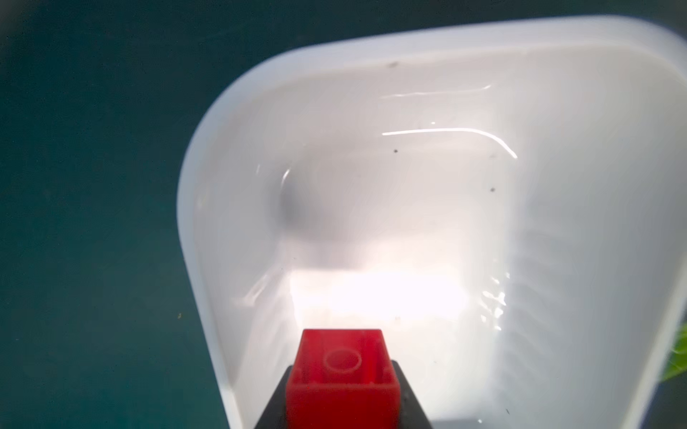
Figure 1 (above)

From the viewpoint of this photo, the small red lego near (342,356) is 8.3 cm away.
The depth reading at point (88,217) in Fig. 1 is 14.6 cm.
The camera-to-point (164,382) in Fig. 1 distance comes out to 18.2 cm.
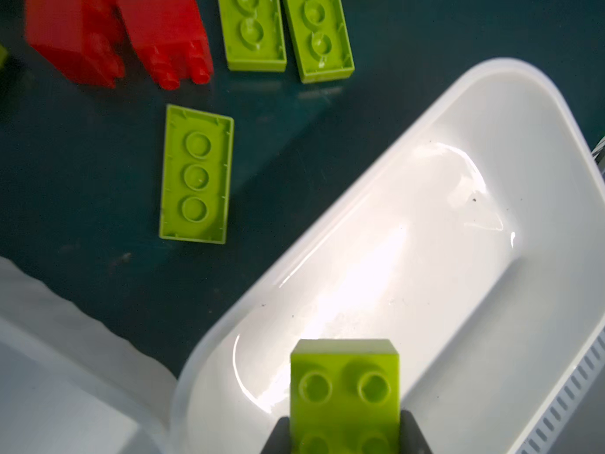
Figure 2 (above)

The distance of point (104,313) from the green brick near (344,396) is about 14.7 cm.
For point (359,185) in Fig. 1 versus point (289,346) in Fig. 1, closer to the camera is point (359,185) in Fig. 1.
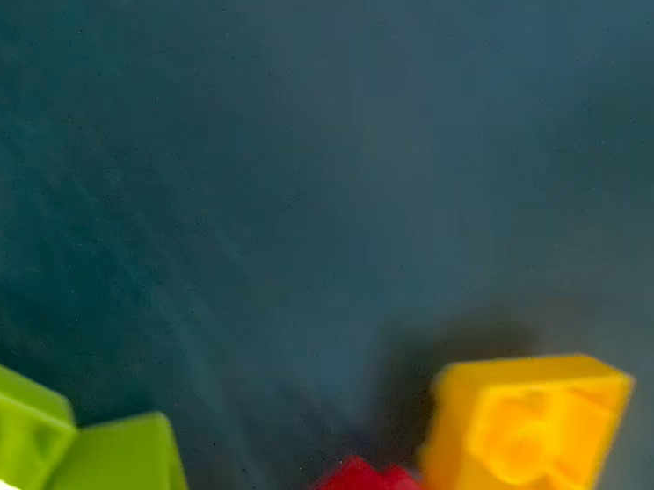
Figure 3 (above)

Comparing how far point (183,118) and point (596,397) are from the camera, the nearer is point (183,118).
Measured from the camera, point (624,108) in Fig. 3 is 13.1 cm away.
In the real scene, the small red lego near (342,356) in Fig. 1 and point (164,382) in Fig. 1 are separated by 18.0 cm, point to point.
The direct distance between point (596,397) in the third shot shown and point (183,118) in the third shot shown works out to 9.0 cm.
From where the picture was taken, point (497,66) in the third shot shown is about 11.6 cm away.
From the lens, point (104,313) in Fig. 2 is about 16.8 cm away.
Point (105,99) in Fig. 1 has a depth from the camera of 12.6 cm.
